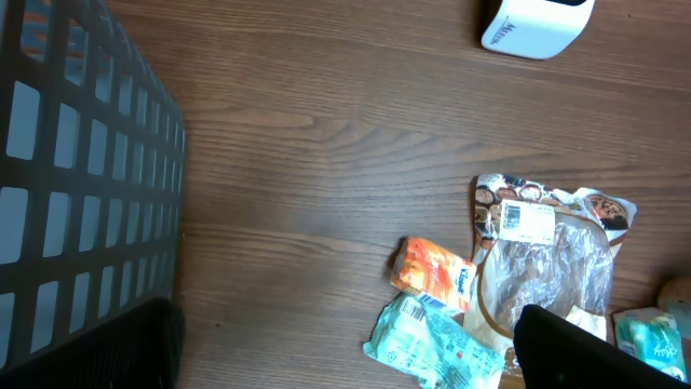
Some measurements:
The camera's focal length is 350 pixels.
Question: Depth of the basket near x=87, y=162 from the viewer? Reply in plain English.
Answer: Somewhere near 16.7 cm.

Question: Is the gap between the camera and point x=557, y=243 smaller than 60 cm?
Answer: Yes.

Question: I want the one farther from the camera, point x=94, y=147 or point x=355, y=232. Reply in plain English.
Answer: Point x=355, y=232 is further away.

Question: how far away is point x=361, y=220 from the camera in this shot
Reply in plain English.
Answer: About 36.4 cm from the camera.

Question: For this image, determine the depth of point x=464, y=89. Reply in plain English.
Answer: I'd say 38.4 cm.

